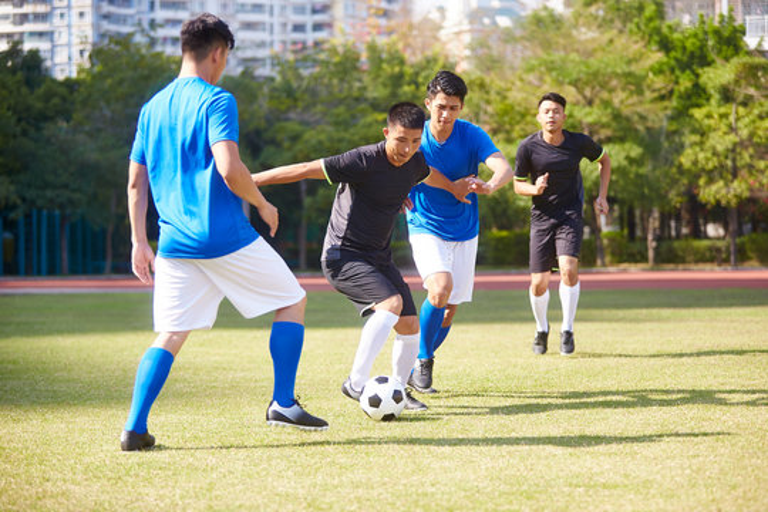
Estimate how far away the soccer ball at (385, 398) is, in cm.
586.3
